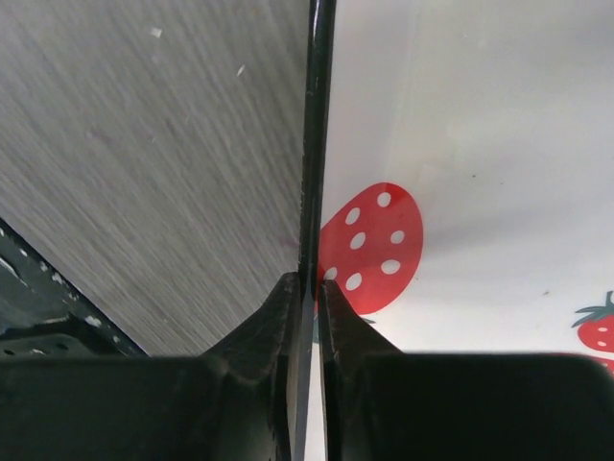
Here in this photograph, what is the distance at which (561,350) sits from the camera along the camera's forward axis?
6.74 inches

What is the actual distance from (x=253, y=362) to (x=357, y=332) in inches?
1.06

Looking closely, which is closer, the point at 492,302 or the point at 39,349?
the point at 492,302

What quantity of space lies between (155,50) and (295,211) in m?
0.064

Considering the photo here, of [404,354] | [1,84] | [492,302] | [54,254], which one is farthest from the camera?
[54,254]

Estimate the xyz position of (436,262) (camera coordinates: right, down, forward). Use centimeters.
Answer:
(4.8, 1.2, 15.0)

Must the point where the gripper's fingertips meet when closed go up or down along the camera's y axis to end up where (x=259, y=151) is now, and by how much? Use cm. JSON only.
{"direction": "up", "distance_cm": 4.4}

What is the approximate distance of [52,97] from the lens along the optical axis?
129mm

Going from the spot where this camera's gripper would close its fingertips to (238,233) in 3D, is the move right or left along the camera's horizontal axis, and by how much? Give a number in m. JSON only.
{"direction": "left", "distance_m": 0.026}

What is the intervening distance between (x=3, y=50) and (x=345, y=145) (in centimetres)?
10.2

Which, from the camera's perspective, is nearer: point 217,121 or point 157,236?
point 217,121

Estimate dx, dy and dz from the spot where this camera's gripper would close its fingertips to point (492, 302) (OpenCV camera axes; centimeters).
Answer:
(7.2, 0.8, 1.0)

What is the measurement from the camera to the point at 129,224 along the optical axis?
16.2 centimetres

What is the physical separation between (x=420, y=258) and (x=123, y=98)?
0.111 m

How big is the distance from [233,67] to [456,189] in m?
0.075

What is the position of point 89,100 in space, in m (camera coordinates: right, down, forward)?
(-0.066, -0.040, 0.127)

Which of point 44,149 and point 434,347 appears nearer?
point 44,149

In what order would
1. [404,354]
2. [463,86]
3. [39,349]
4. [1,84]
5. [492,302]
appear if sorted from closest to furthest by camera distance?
1. [404,354]
2. [463,86]
3. [1,84]
4. [492,302]
5. [39,349]

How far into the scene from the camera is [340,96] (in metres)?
0.115

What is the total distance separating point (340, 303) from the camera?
114mm

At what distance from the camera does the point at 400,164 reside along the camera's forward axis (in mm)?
126

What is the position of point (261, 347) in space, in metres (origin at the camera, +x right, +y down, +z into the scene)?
(-0.009, 0.023, 0.083)

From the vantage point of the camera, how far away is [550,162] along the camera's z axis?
4.63 inches

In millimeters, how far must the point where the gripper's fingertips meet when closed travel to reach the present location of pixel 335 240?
19

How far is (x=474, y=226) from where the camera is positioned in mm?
137

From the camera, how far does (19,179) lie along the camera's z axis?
15.4 centimetres

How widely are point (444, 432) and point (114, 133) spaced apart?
134mm
